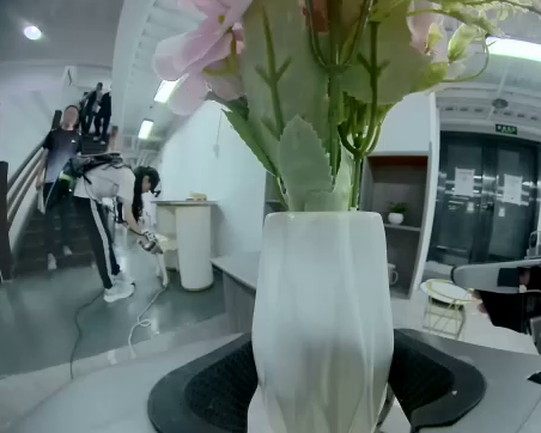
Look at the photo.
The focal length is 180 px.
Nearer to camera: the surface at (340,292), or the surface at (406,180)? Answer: the surface at (340,292)
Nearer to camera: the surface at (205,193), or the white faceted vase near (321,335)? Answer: the white faceted vase near (321,335)
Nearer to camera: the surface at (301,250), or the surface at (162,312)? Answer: the surface at (301,250)
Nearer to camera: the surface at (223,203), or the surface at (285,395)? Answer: the surface at (285,395)
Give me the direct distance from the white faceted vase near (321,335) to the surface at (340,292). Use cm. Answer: 1.7 centimetres
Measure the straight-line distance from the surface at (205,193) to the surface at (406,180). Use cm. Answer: 200.7 centimetres
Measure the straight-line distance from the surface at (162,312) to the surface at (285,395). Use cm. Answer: 144.1 centimetres
